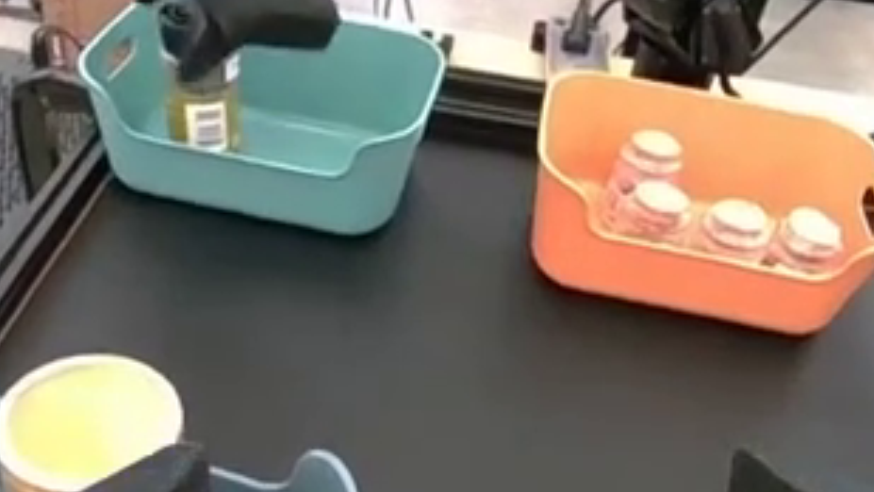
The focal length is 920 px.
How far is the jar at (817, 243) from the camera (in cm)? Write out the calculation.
Actual size ≈ 3.6 cm
Endpoints: (778, 230), (842, 252)
Size in pixels = sqrt((842 - 778)^2 + (252 - 230)^2) = 68 px
Depth = focal length * actual size / size in pixels = 920 * 3.6 / 68 = 48.7 cm
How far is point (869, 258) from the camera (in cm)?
48.9
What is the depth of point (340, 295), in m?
0.526
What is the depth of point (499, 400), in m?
0.477
